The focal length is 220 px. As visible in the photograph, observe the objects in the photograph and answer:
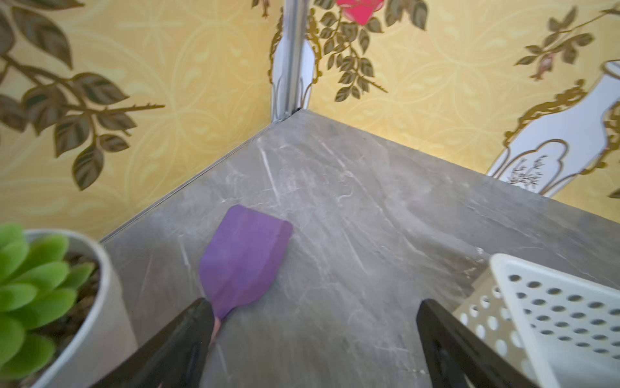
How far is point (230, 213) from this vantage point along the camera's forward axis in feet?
0.764

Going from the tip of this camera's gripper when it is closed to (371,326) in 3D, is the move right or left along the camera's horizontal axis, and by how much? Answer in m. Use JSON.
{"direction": "right", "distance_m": 0.055}

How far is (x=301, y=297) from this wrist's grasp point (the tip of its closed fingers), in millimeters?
121

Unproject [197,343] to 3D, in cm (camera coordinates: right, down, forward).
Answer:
(-4.7, 6.0, 8.9)

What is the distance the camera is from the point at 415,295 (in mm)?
224

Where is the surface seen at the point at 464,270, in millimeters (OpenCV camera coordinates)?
(182, 92, 257)

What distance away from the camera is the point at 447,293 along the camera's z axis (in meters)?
0.231

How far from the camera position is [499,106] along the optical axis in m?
0.401

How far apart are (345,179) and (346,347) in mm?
221

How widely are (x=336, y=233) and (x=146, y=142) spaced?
0.257 meters

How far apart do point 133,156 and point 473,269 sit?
427 mm

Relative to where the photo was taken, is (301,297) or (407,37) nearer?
(301,297)

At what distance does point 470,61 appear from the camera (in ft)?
1.265

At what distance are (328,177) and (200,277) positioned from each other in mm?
218

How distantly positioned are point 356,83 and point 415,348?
1.481 ft

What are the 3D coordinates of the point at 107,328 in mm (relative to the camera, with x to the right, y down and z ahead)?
(-97, 62, 103)

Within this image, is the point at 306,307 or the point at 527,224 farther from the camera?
the point at 527,224

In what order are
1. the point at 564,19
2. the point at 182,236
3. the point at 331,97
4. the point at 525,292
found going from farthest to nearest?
the point at 331,97 > the point at 564,19 > the point at 182,236 > the point at 525,292

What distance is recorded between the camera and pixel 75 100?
0.634ft

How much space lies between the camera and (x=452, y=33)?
377mm

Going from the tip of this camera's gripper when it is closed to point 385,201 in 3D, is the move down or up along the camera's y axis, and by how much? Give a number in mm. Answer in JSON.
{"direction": "up", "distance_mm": 32}

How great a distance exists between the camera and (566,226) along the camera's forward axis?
359 mm

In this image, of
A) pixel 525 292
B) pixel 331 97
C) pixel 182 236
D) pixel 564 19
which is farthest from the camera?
pixel 331 97

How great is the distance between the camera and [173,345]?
0.073 metres

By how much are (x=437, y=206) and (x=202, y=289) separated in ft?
1.095

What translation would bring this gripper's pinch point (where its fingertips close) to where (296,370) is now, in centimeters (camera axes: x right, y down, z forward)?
(-1.1, 8.1, 7.1)

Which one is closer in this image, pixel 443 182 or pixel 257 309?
pixel 257 309
